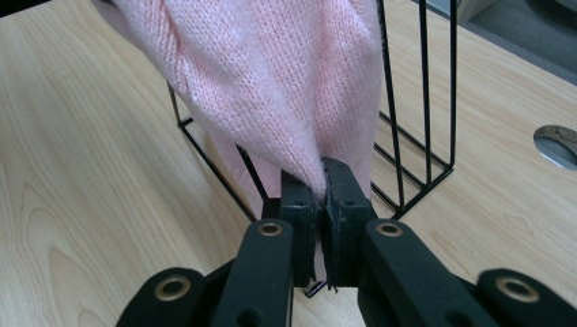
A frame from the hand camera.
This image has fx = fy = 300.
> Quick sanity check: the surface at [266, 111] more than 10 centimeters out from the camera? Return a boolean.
false
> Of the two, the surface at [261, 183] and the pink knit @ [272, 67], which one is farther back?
surface at [261, 183]
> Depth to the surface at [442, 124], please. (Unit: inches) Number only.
10.9
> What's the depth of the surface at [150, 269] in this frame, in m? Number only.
0.211
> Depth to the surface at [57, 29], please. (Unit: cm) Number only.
36.5
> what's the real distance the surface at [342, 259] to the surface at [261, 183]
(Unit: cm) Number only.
6.2
